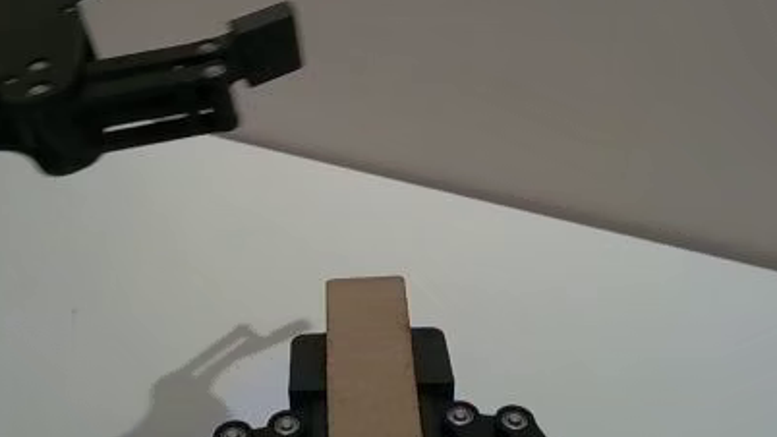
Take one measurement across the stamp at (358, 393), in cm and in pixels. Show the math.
Actual size ≈ 1.8 cm
Edge pixels: (326, 395), (417, 392)
Apparent size = √((417 - 326)² + (395 - 392)²) = 91 px
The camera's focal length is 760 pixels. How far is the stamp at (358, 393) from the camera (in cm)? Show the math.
Distance from the camera = focal length × actual size / apparent size = 760 × 1.8 / 91 = 15.0 cm
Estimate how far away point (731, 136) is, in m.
0.383
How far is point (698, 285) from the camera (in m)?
0.399
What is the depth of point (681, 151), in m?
0.404
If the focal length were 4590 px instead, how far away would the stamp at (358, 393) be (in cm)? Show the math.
Distance from the camera = focal length × actual size / apparent size = 4590 × 1.8 / 91 = 90.8 cm
